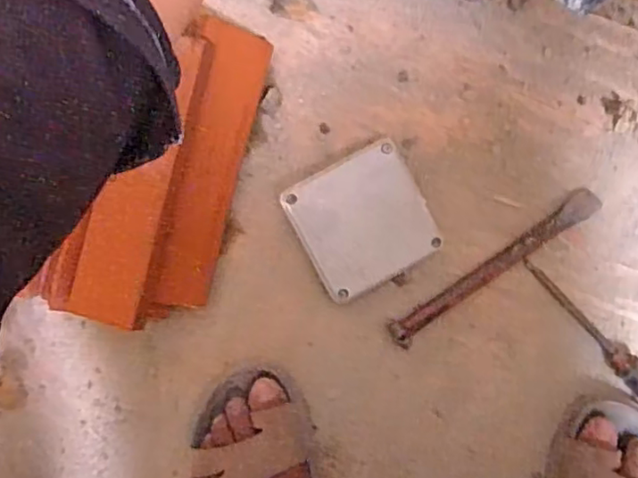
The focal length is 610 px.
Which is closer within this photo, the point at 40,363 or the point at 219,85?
the point at 219,85

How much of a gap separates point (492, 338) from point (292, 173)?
220 millimetres

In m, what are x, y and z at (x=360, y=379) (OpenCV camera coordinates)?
(0.035, 0.120, 0.518)

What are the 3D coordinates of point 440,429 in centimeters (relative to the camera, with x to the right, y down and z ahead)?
(10.4, 16.4, 52.0)

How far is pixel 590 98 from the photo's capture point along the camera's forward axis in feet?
1.637

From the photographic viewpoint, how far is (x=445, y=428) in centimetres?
52.0

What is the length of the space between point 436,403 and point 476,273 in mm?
117

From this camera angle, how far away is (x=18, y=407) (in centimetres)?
55.5

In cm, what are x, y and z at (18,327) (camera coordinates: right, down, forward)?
(-26.2, 7.8, 54.3)

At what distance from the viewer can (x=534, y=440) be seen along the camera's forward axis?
51.3 cm

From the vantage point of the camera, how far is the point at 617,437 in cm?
48.9

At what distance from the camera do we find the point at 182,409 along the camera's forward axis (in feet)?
1.765

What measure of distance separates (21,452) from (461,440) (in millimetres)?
392

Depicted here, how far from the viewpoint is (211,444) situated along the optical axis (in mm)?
511

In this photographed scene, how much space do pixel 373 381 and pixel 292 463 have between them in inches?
3.76

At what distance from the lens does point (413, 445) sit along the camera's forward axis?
1.714 feet

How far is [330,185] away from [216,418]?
8.60 inches

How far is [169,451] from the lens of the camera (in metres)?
0.543

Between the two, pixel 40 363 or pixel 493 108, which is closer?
pixel 493 108

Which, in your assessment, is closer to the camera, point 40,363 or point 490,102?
point 490,102

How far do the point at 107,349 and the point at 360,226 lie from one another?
0.247 m
